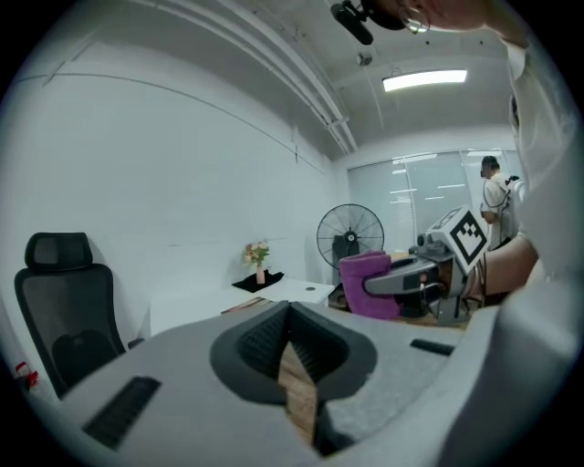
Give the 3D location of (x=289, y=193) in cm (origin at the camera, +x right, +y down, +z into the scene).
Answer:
(-3.7, -46.1, 153.0)

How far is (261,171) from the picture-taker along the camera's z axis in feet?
3.963

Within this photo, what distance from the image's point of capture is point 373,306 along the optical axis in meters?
0.161

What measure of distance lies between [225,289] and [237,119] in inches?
56.57

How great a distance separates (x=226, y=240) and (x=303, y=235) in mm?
982

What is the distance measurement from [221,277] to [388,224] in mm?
2653

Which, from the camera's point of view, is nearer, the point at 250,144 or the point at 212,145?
the point at 212,145

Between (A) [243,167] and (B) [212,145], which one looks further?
(A) [243,167]

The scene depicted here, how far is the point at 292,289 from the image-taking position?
0.850 metres

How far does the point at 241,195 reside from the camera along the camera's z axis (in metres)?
1.029

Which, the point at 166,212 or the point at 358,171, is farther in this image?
the point at 358,171

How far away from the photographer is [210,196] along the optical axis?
833 millimetres

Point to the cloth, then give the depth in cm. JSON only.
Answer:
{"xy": [359, 269], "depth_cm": 17.3}

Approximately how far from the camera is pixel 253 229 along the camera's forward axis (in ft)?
3.636

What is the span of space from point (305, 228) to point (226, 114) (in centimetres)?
148.0

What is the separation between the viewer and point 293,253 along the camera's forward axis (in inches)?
59.78

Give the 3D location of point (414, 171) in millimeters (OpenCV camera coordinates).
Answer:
(2186, -1138, 1864)

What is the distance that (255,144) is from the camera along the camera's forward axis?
3.790 ft
